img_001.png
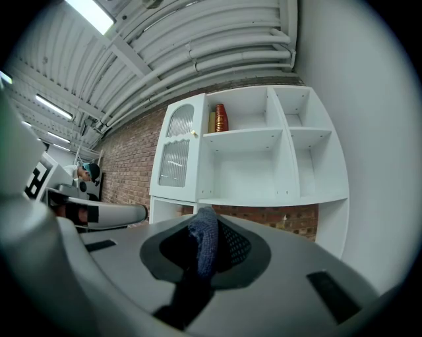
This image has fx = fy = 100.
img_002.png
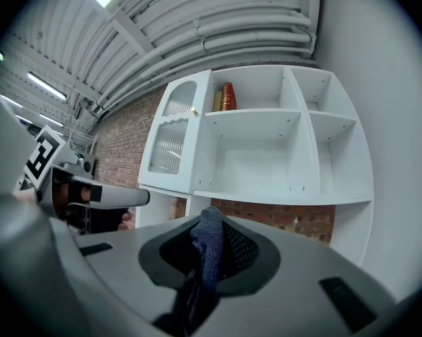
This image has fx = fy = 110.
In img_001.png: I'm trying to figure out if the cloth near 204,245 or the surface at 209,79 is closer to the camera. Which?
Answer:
The cloth near 204,245.
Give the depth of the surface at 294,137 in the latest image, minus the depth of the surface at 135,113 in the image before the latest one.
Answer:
-46.2 inches.
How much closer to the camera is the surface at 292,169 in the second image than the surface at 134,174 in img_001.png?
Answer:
26.6 inches.
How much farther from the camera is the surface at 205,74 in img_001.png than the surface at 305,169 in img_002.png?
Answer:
26.0 inches.
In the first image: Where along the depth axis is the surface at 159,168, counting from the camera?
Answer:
20.4 inches.
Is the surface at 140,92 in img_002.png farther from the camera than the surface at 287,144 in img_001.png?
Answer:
Yes.
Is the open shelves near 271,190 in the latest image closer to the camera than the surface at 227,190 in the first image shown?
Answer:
Yes.
